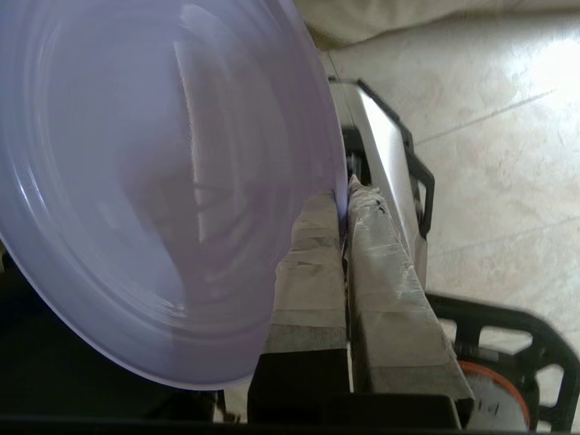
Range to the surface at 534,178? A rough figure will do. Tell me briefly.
Looks like 958mm.

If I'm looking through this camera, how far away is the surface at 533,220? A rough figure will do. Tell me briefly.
996mm.

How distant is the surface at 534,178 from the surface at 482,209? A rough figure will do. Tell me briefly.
Around 150mm, point to point.

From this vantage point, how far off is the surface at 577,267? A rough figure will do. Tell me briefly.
It's about 997mm away.

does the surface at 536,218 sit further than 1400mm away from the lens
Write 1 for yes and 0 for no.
0

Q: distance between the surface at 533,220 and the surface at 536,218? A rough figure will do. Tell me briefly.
Close to 10mm.

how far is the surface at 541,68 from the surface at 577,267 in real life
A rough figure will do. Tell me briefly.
About 536mm apart.

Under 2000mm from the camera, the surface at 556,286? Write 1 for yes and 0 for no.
1

